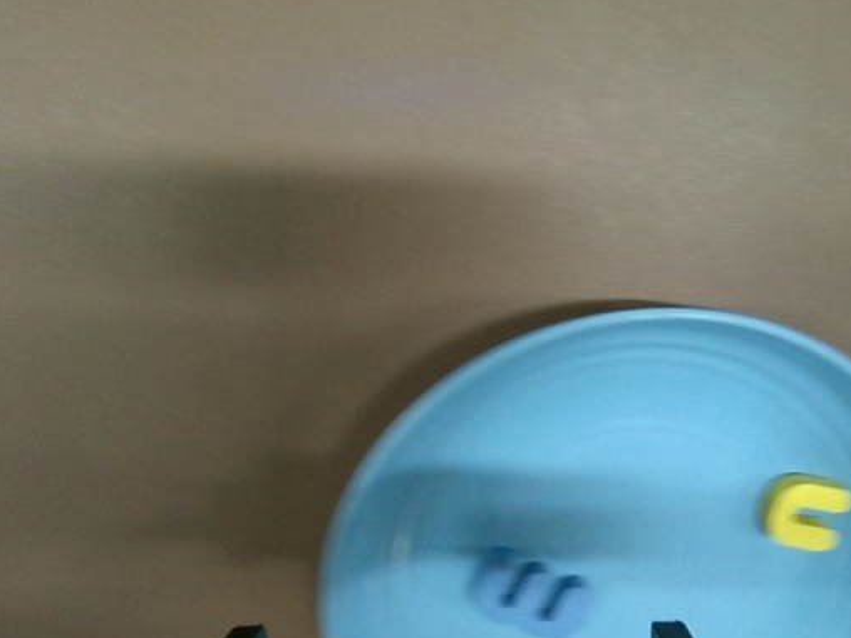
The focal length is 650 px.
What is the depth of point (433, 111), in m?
0.177
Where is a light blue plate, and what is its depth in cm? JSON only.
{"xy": [607, 452], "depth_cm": 20.6}
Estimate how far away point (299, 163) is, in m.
0.180
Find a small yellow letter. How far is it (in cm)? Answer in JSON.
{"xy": [793, 494], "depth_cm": 20.5}
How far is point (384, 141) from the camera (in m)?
0.179
